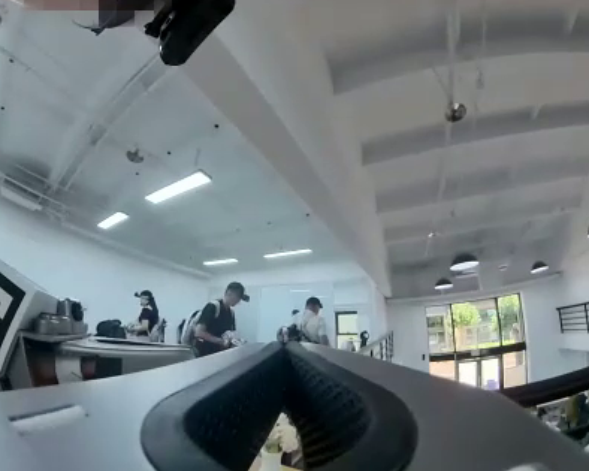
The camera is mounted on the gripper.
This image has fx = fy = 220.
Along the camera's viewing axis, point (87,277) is 414 centimeters out.
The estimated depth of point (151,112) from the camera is 235 centimeters.
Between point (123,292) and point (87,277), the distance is 98 centimeters.
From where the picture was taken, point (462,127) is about 254 centimeters away.
